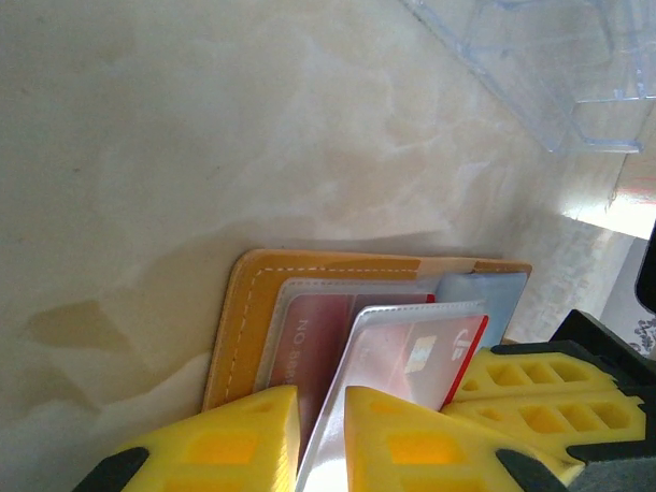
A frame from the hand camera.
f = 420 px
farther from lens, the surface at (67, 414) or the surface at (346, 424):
The surface at (346, 424).
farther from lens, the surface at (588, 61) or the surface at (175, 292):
The surface at (588, 61).
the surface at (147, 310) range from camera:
66 mm.
